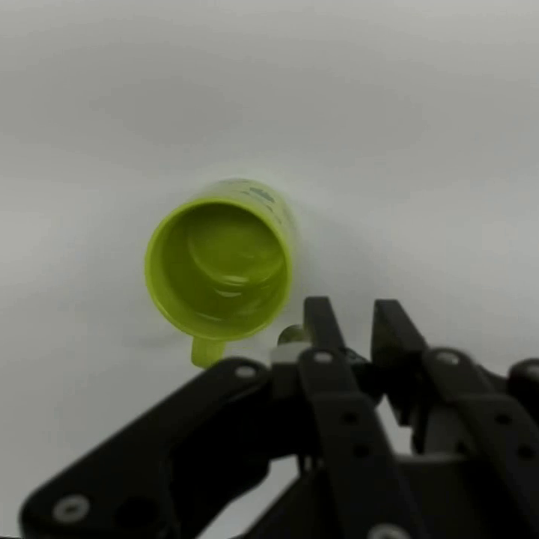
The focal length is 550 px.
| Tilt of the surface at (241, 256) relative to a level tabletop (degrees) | 2 |
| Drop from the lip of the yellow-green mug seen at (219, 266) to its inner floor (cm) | 9 |
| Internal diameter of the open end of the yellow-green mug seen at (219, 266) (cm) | 8 |
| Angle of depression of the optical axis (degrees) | 72 |
